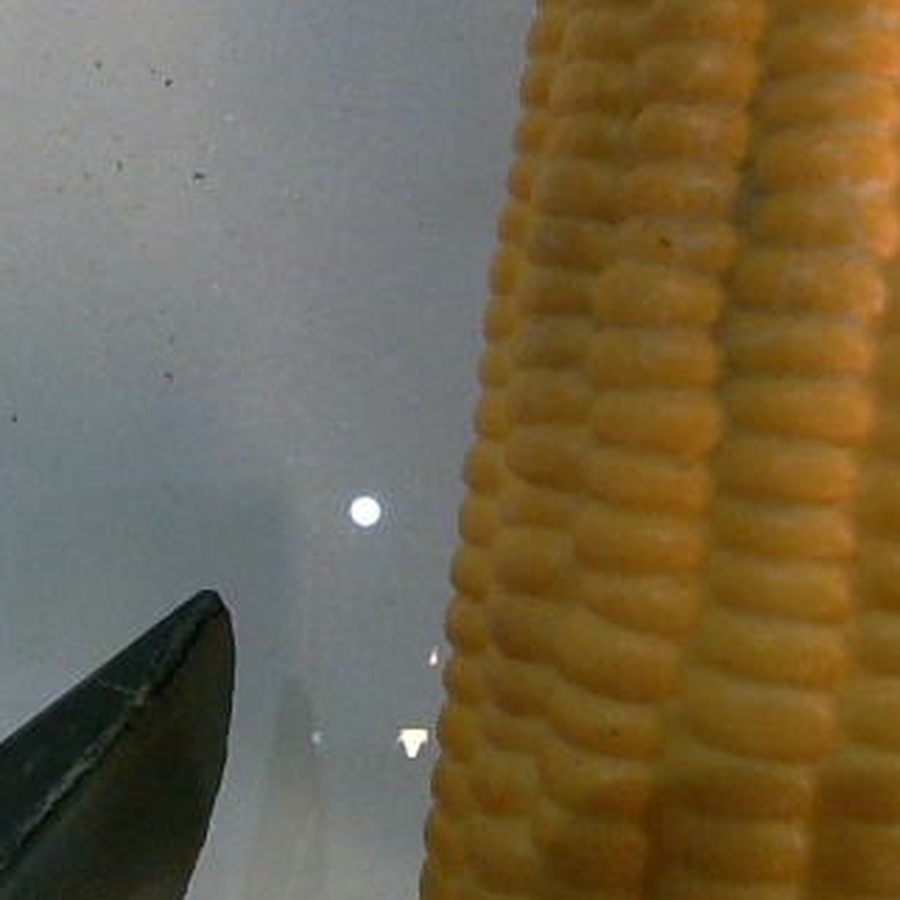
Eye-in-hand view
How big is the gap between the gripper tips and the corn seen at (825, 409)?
4.1 cm
